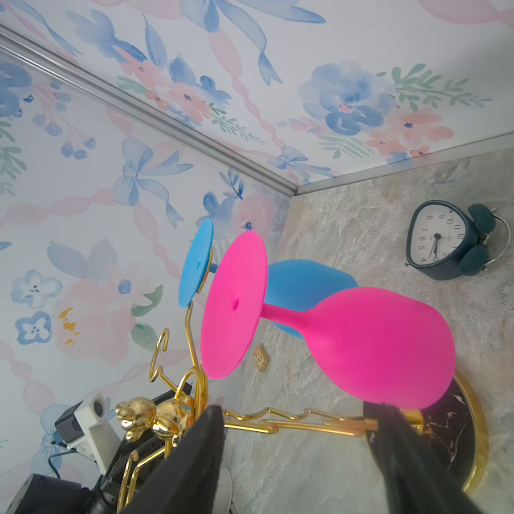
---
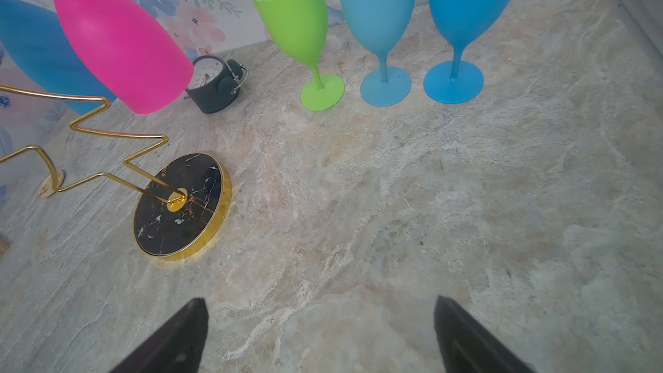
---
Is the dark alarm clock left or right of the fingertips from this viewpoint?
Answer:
left
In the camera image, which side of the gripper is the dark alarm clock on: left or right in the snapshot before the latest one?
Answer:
right
